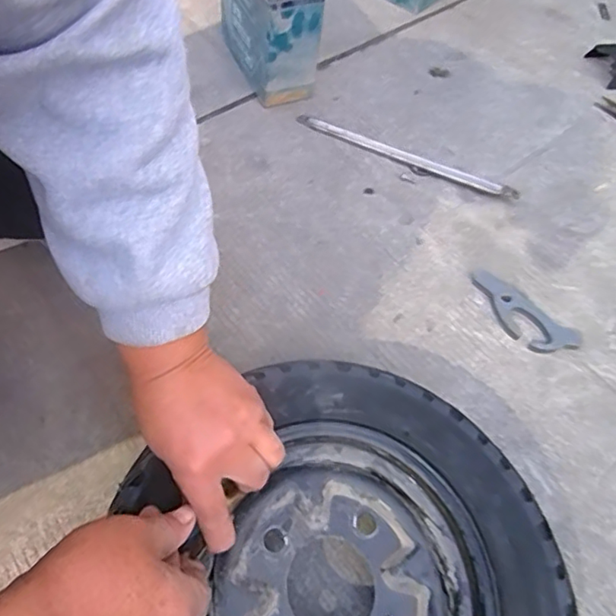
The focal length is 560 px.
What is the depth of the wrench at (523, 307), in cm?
58.1
